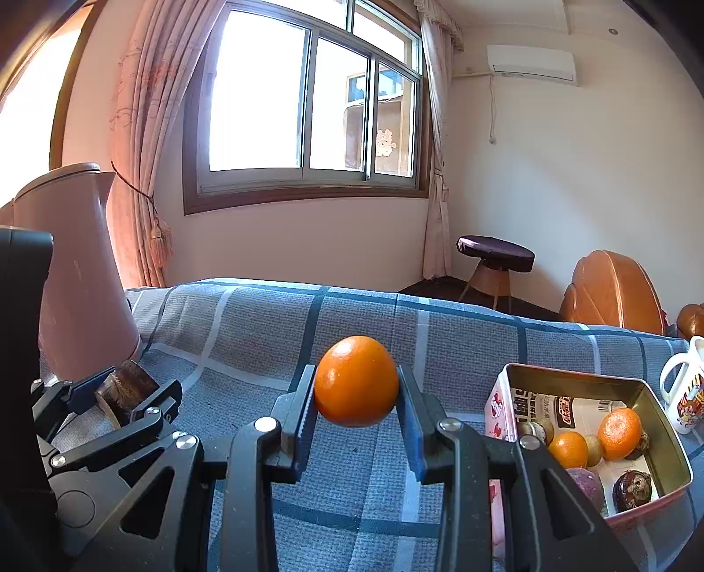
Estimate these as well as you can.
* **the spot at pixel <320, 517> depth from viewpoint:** 12.6 centimeters.
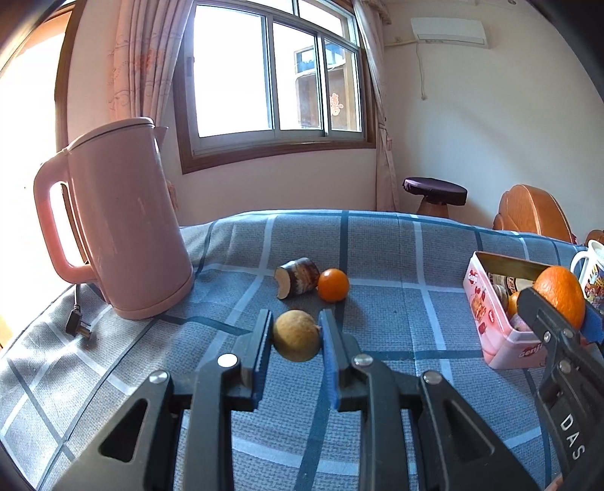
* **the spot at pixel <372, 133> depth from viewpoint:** 192.4 centimeters.
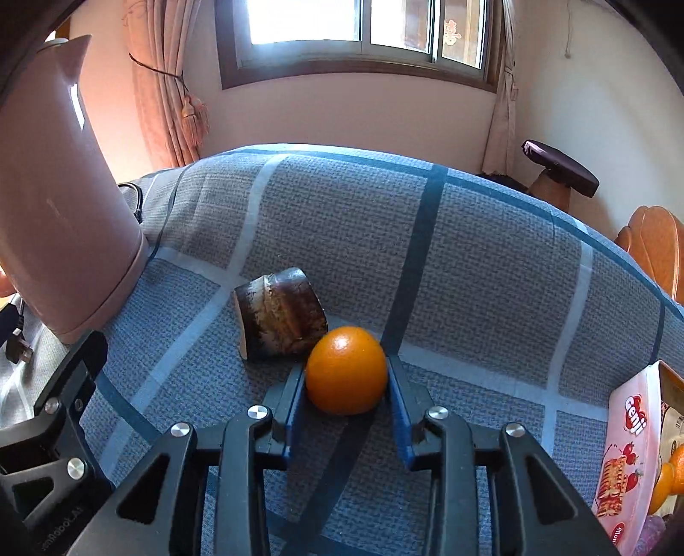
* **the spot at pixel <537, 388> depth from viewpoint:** 11.0 centimeters.
